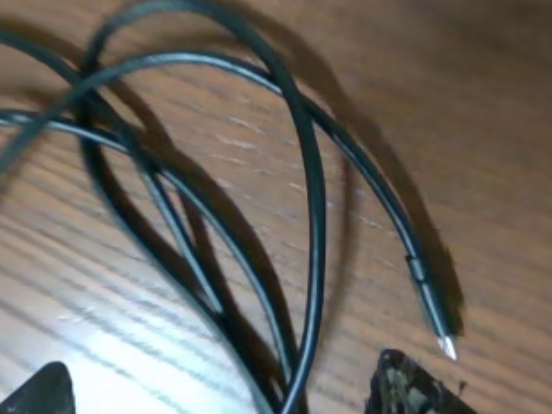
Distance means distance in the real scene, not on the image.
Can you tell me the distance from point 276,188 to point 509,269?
0.073m

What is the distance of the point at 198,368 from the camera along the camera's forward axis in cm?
19.2

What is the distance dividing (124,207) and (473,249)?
0.110 m

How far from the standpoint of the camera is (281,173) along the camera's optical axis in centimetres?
18.4

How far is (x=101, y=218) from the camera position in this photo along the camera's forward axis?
0.628 ft

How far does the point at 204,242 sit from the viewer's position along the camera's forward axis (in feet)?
0.620

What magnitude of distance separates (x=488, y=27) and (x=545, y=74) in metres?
0.021

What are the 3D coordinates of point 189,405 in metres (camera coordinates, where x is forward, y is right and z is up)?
(0.193, -0.029, -0.066)

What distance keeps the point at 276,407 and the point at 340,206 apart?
0.068 m

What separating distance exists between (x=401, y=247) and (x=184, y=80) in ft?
0.281

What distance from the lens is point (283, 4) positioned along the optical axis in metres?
0.180

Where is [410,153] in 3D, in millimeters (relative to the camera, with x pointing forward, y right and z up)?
(180, 40, 16)

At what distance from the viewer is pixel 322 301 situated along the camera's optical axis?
0.181 metres

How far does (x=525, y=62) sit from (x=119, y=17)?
0.407ft

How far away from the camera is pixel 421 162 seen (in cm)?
17.9

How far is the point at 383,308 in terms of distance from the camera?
0.184 meters

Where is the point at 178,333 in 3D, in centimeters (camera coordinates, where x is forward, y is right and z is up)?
(19.2, -3.3, -4.2)

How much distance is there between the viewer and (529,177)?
0.177 m

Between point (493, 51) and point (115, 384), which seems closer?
point (493, 51)
